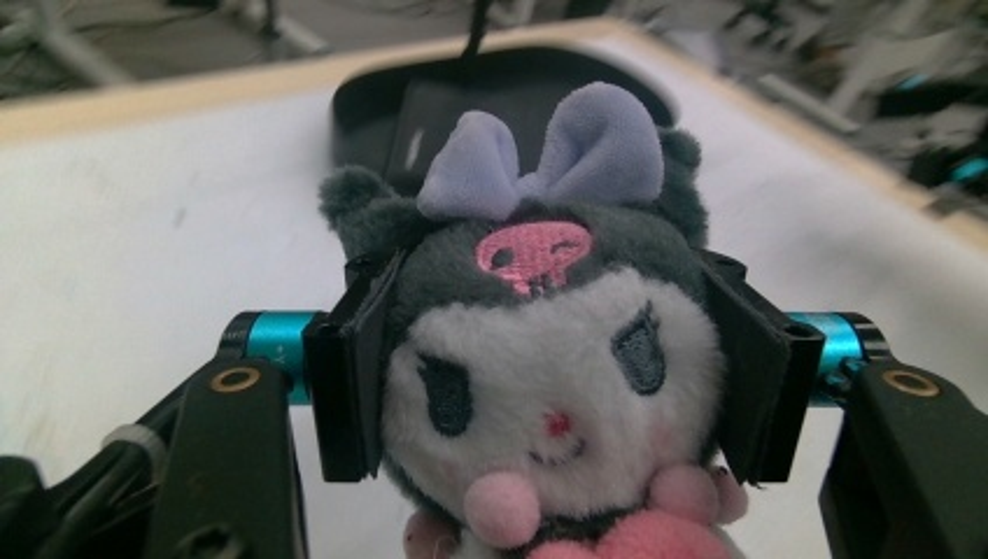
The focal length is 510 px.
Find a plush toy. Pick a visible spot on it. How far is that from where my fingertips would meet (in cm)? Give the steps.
Where the fingertips would meet: pixel (537, 312), depth ≈ 11.4 cm
Plush toy: pixel (553, 364), depth ≈ 7.7 cm
Forward = object depth − fingertip depth = 7.7 − 11.4 = -3.7 cm
Right of the fingertips ≈ -0.1 cm
Down from the fingertips ≈ 0.6 cm
Distance = √(forward² + right² + down²) = √((-3.7)² + (-0.1)² + 0.6²) = 3.7 cm
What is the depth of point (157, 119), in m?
0.31
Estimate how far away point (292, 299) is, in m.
0.24
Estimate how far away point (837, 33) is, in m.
2.58
